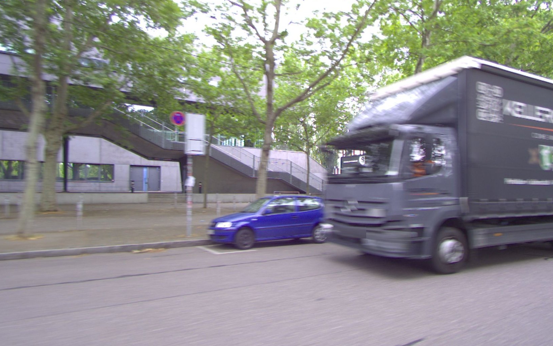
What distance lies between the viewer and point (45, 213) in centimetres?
1423

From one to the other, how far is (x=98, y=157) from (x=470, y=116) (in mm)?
33493

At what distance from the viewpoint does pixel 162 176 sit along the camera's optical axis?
3538 centimetres

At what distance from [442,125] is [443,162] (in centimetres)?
134

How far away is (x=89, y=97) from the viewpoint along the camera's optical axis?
19144mm

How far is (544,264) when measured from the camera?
645cm

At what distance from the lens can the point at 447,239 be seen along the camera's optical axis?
235 inches

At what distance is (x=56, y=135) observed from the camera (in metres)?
15.2

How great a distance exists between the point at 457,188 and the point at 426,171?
858 mm

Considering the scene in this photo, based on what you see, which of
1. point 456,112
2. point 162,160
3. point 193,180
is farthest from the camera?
point 162,160

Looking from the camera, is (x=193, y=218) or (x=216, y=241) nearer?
(x=216, y=241)

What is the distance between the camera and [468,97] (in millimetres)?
6252

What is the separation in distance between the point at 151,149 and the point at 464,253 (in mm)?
25069

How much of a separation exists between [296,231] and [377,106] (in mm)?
3934

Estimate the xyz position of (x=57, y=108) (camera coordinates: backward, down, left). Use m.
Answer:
(-15.04, -2.80, 9.93)

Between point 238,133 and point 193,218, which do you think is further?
point 238,133

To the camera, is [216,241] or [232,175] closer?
[216,241]

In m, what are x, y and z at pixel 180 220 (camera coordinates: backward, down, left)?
(-13.28, 1.83, 3.87)

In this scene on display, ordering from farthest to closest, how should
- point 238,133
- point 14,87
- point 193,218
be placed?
point 238,133, point 14,87, point 193,218

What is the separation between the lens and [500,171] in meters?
6.46

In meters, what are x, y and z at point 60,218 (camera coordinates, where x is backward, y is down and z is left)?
(-12.97, 1.72, 8.54)

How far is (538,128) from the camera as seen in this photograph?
714cm

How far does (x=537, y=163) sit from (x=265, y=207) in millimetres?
6234
